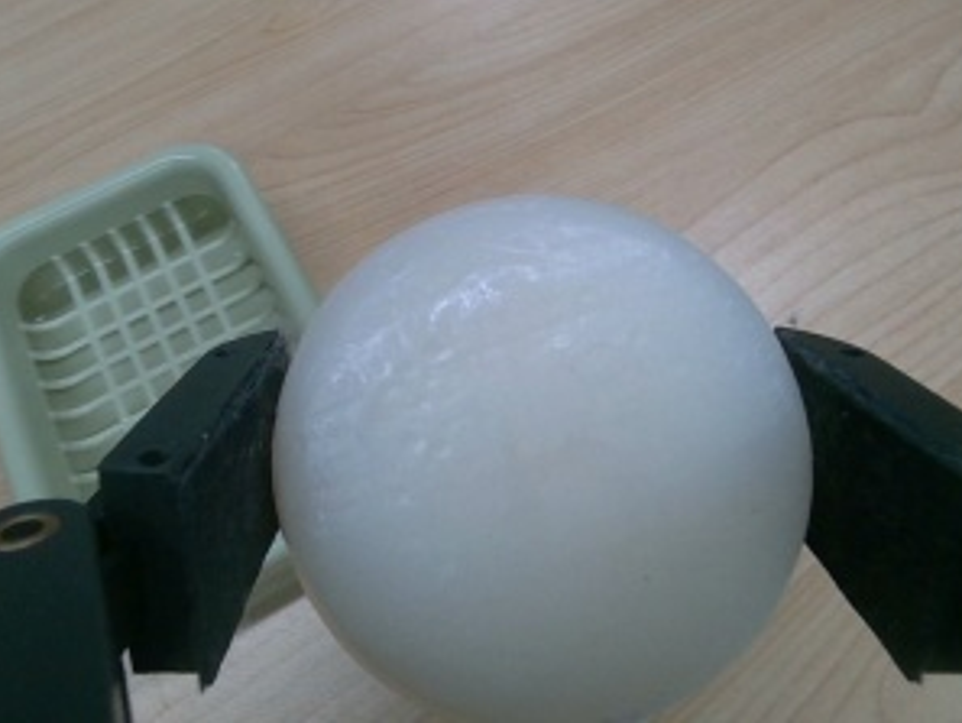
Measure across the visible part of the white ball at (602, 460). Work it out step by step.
Real span ≈ 6.0 cm
Opposite edges: (276, 460), (808, 460)
Apparent span = 808 − 276 = 532 px
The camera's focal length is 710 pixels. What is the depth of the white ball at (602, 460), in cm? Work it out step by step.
Distance = focal length × real span ÷ apparent span = 710 × 6.0 ÷ 532 = 8.0 cm
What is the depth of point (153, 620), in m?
0.069
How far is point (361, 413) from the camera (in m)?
0.077
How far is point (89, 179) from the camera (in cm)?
23.8
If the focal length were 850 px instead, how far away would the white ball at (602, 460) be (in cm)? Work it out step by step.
Distance = focal length × real span ÷ apparent span = 850 × 6.0 ÷ 532 = 9.6 cm
